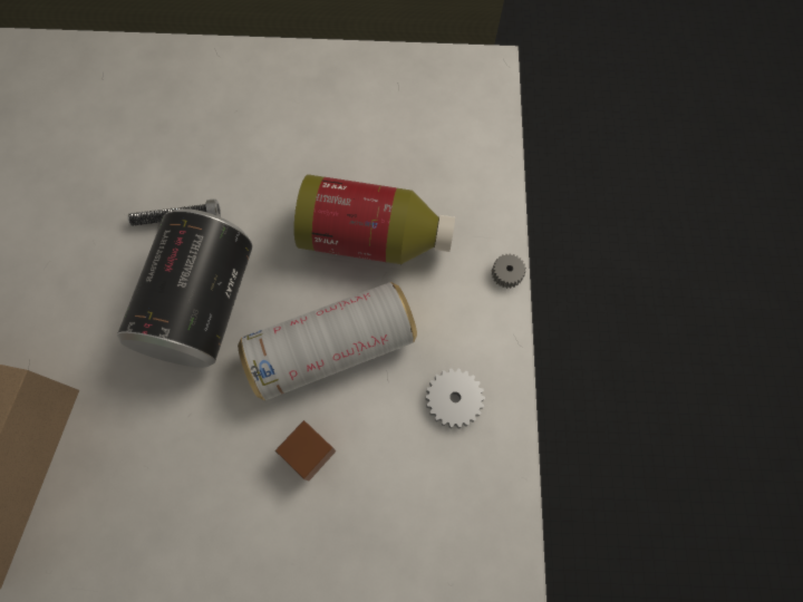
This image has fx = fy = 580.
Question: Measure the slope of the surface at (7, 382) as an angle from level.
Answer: 0 deg.

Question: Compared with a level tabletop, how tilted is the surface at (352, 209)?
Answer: 12 deg.

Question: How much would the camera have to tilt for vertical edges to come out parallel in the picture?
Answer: 70 deg.

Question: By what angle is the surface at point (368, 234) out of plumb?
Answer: 44 deg.

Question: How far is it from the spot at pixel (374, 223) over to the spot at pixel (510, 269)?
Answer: 5 inches.

